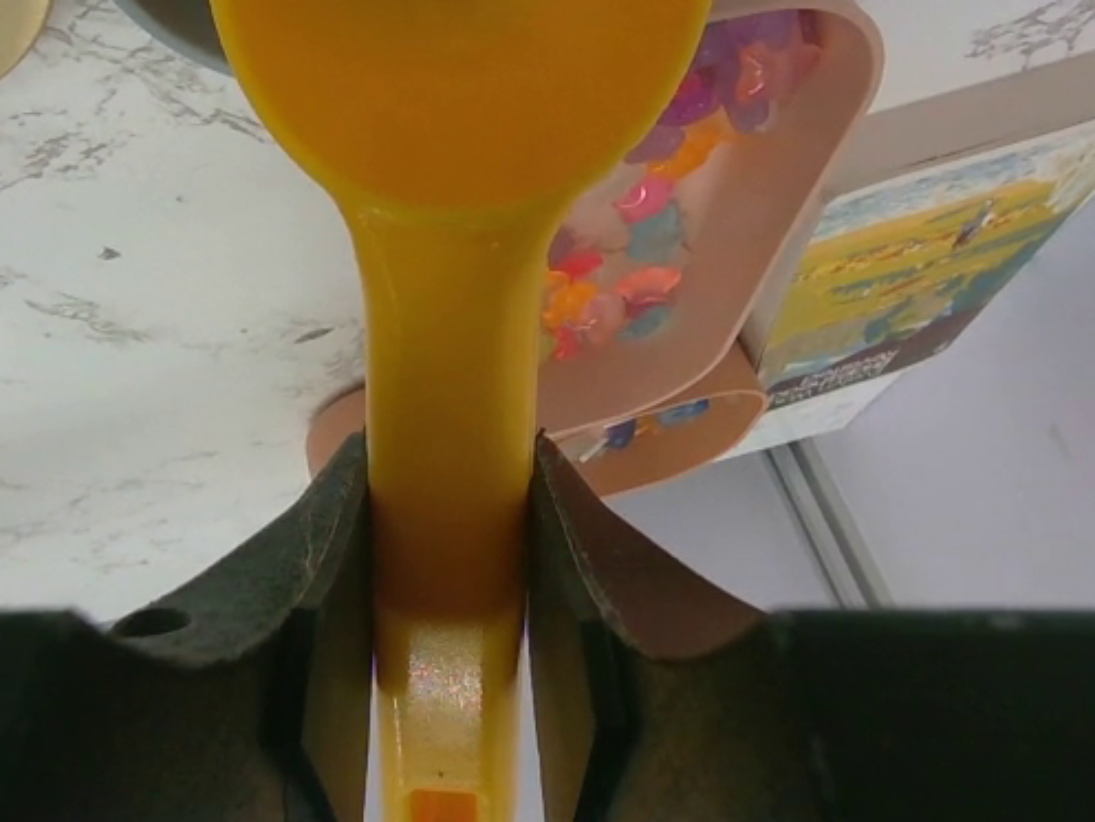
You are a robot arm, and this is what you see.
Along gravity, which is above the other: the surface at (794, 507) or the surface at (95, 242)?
the surface at (794, 507)

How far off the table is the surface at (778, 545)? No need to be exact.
52 mm

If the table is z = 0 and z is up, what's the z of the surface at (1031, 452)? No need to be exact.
76 mm

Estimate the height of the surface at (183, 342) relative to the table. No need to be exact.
0 mm

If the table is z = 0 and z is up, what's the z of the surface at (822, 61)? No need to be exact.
32 mm

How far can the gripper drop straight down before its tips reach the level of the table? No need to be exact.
97 mm

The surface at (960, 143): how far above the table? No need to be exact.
18 mm

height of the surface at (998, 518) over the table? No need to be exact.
97 mm

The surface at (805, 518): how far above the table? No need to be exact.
40 mm

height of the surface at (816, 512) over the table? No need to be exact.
40 mm

